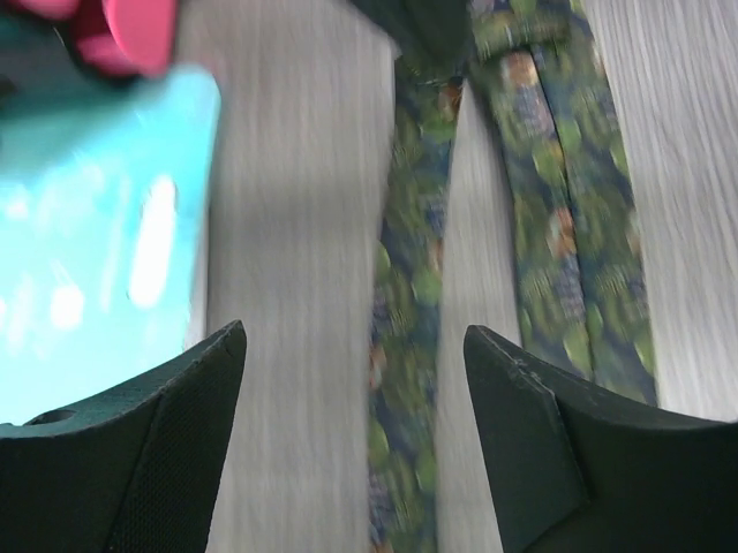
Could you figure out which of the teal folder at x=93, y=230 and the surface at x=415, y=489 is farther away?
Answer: The teal folder at x=93, y=230
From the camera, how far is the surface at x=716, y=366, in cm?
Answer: Around 19.1 centimeters
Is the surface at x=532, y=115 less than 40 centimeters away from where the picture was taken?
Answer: Yes
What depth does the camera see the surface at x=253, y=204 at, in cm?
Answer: Around 27.9 centimeters
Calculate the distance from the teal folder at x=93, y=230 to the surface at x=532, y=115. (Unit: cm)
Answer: Around 27.7 centimeters
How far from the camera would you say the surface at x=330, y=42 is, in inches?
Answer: Around 11.3 inches
